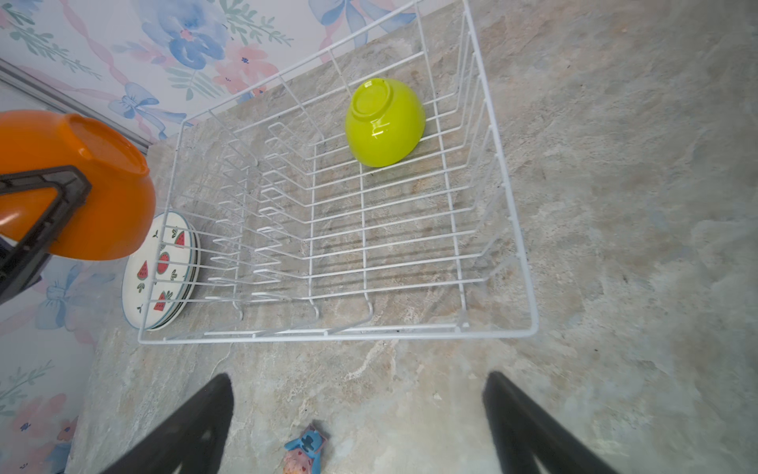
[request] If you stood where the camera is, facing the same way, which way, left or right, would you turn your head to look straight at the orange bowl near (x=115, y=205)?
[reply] Left
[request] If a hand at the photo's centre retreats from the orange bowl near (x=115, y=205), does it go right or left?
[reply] Right
